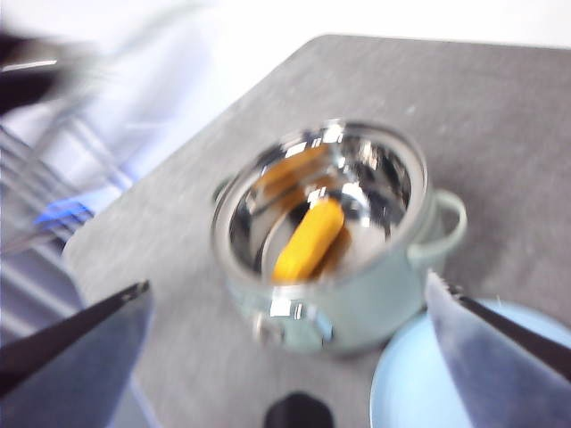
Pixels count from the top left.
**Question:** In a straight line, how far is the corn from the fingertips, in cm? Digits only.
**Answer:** 32

